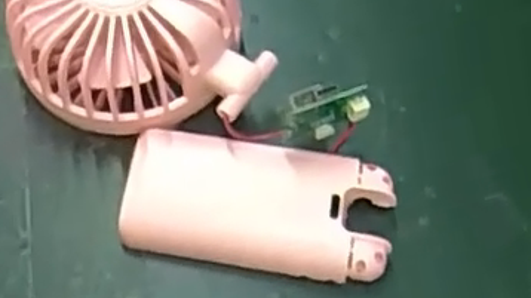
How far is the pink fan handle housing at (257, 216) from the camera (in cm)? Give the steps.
Edge pixels: (120, 203), (391, 244)
Real size ≈ 9.8 cm
Size in the image = √((391 - 120)² + (244 - 203)²) = 274 px
Focal length ≈ 860 px
Depth = focal length · real size / size in the image = 860 · 9.8 / 274 = 30.8 cm
